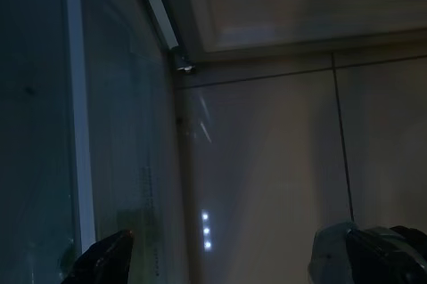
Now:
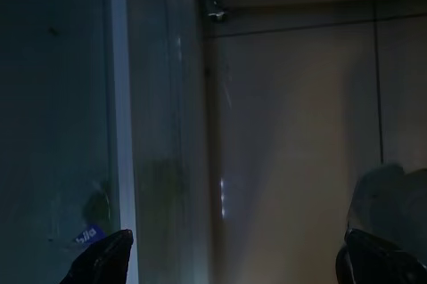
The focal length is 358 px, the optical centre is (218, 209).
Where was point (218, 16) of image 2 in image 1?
[187, 70]
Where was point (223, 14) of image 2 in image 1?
[191, 68]
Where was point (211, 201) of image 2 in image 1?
[188, 248]
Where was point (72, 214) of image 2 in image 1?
[49, 267]
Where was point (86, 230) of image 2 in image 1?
out of view
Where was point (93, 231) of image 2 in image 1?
out of view
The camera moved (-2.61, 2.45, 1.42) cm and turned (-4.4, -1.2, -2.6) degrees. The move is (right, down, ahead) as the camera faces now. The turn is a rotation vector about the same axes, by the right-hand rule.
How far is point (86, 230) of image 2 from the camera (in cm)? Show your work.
In image 1: out of view, so can't triangulate
Depth by eye ≈ 45.6 cm
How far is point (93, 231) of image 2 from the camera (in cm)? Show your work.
In image 1: out of view, so can't triangulate
Depth by eye ≈ 45.7 cm
